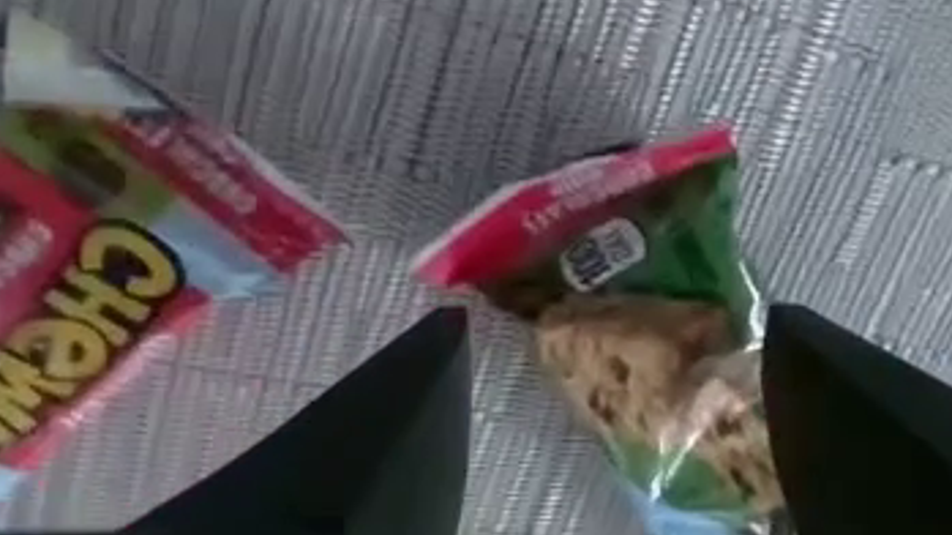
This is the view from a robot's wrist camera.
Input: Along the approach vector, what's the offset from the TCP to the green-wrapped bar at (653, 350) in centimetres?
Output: 0.7 centimetres
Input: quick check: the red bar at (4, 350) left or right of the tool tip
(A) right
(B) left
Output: (B) left
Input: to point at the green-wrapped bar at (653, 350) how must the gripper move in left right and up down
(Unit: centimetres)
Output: right 0.6 centimetres and down 0.6 centimetres
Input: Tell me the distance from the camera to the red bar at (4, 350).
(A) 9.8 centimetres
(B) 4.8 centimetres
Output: (A) 9.8 centimetres
